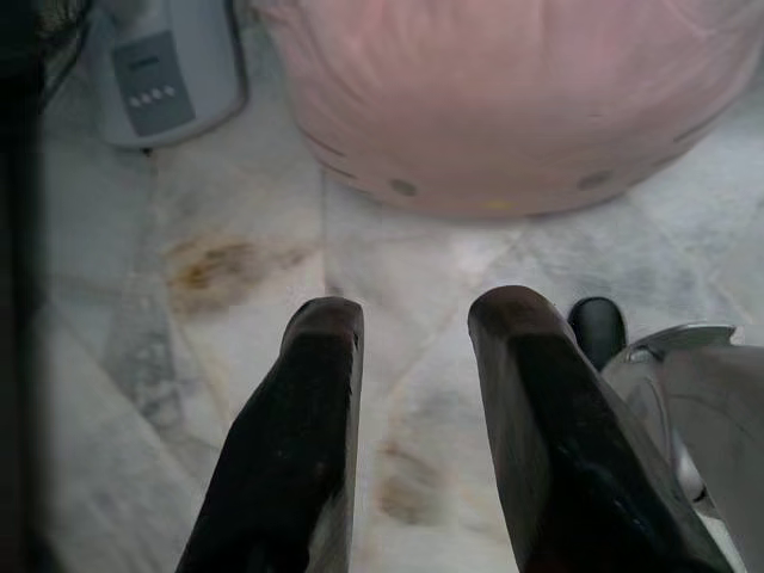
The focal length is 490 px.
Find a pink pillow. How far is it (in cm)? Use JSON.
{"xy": [509, 103], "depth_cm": 36.9}
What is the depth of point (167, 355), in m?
0.709
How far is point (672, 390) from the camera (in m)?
0.291
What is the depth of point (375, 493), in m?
0.660
